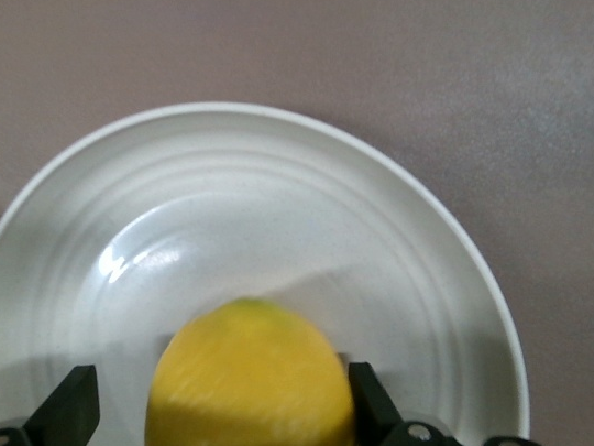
[request] I need the approach-axis distance from the fingertips to the plate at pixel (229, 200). A rough figure will do. Tell me briefly.
[reply] About 5 millimetres, forward only.
[request] Is the fingertip distance to the lemon shorter than 90 millimetres?
[reply] yes
[request] Shift needed to aim at the plate, excluding any forward motion? A rough figure will do. Tell me briefly.
[reply] Shift it 2 millimetres to the right and 65 millimetres up.
